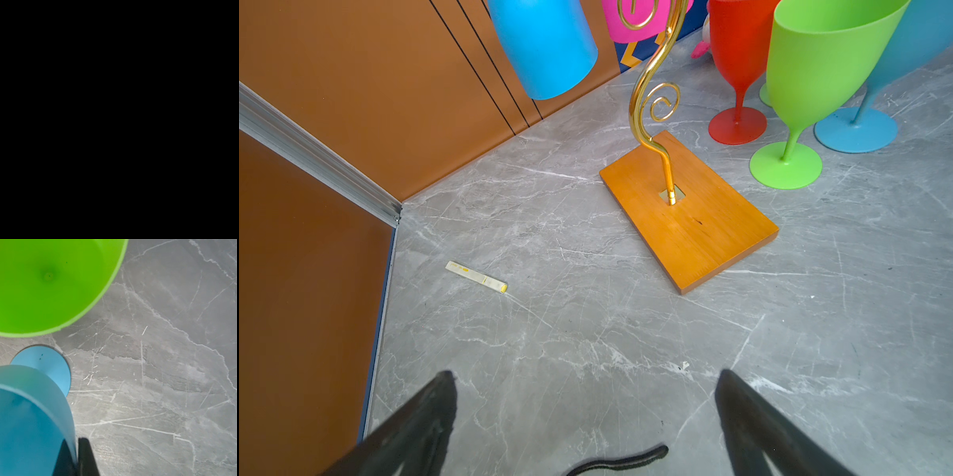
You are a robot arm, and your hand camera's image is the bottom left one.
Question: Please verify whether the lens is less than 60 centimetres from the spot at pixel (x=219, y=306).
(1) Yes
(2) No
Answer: (1)

